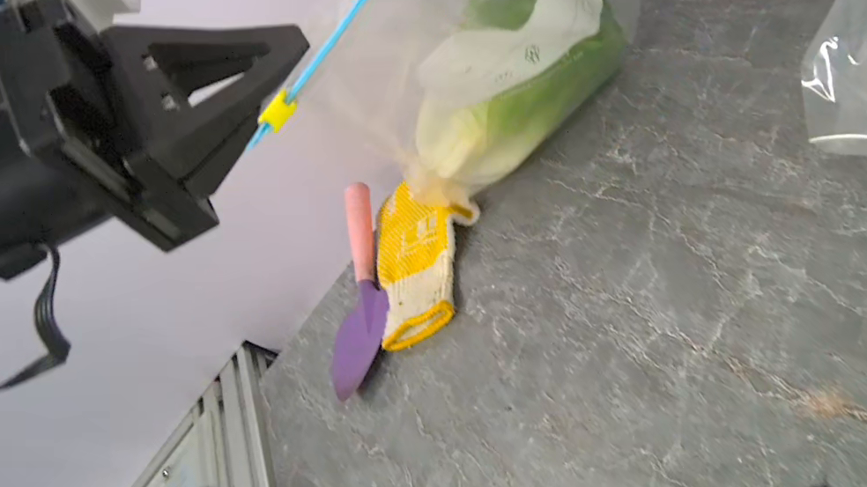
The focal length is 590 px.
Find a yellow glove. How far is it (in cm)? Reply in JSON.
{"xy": [413, 256], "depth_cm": 51.2}
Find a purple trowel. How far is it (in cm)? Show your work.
Position in the image: (366, 322)
Endpoints: (355, 392), (370, 202)
Apparent size = √((370 - 355)² + (392 - 202)²) = 191 px
Actual size ≈ 18.1 cm
Distance from the camera = focal length × actual size / apparent size = 590 × 18.1 / 191 = 55.9 cm
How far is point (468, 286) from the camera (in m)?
0.472
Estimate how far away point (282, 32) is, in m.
0.275
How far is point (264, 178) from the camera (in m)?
0.590
